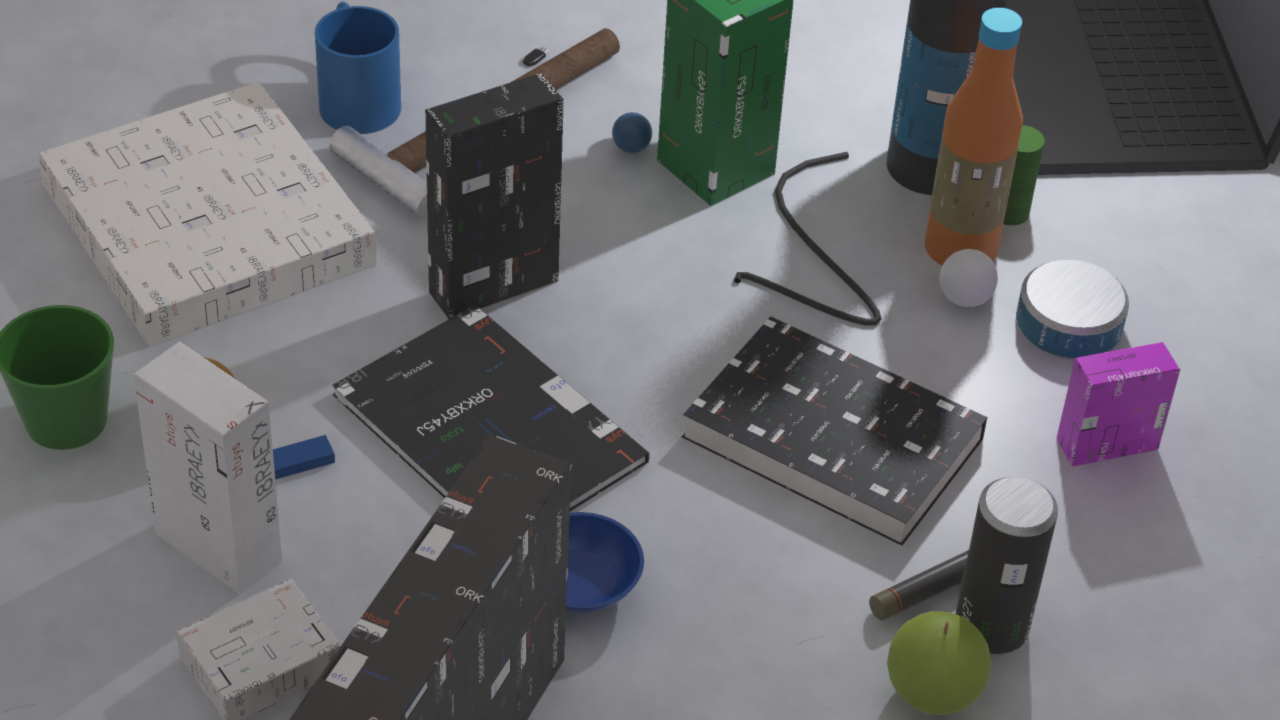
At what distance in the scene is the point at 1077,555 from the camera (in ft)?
6.021

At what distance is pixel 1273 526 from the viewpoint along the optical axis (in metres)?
1.864

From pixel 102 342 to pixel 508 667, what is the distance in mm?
442

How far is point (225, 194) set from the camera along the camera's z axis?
2.019 meters

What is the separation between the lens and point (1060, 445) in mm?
1911

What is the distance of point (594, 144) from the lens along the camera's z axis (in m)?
2.138

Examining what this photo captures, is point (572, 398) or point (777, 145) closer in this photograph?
point (572, 398)

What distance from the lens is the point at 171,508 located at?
1771 mm

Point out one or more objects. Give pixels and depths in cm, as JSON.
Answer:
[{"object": "box", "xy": [494, 193], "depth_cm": 191.2}]

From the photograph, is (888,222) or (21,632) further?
(888,222)

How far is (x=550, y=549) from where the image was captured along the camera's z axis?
5.330 feet

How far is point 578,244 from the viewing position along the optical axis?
2049mm

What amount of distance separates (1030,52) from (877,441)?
520 millimetres

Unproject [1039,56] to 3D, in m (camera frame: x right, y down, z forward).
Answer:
(0.353, -0.268, 2.231)

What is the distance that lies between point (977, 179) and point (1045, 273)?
0.094 m

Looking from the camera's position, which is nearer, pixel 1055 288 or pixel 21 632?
pixel 21 632

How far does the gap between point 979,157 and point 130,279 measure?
0.663 metres

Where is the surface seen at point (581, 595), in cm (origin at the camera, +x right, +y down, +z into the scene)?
(-4.1, 16.6, 178.3)
